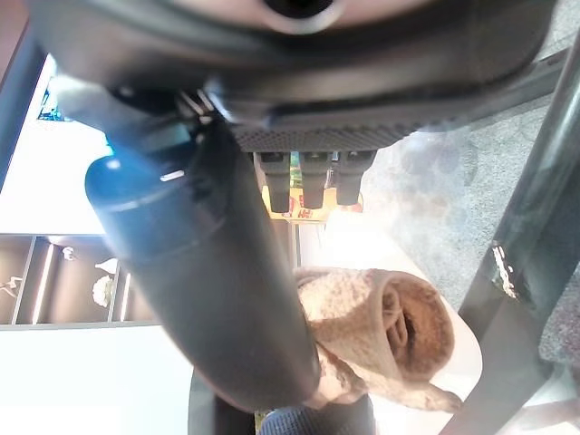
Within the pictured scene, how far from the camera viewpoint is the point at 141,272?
0.209 ft

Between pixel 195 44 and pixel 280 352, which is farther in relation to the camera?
pixel 280 352

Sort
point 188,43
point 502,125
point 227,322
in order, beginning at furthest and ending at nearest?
point 502,125 → point 227,322 → point 188,43

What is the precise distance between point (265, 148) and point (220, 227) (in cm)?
3.2

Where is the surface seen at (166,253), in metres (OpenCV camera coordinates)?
(-0.028, 0.006, 0.061)

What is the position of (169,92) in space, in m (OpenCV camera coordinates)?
(-0.024, -0.027, 0.055)

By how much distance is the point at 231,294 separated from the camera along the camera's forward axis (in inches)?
2.82

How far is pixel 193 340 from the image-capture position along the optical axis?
0.250 feet

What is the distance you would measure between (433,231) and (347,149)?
0.84 metres

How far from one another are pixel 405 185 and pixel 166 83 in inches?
37.82

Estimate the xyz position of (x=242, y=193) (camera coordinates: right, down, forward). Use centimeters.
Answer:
(-1.2, -0.8, 6.9)

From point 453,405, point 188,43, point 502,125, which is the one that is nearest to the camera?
point 188,43

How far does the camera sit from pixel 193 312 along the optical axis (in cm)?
7.1

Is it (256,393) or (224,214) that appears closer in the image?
(224,214)

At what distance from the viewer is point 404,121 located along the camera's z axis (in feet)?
0.21

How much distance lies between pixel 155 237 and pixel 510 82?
7.8 cm

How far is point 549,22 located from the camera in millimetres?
44

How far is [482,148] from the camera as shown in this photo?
2.224 feet

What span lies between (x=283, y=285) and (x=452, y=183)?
81.9 centimetres

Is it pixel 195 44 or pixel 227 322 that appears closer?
pixel 195 44

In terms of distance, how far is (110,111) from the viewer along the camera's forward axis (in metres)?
0.05

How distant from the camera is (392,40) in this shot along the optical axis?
4.8 centimetres

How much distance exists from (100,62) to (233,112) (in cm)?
2.5
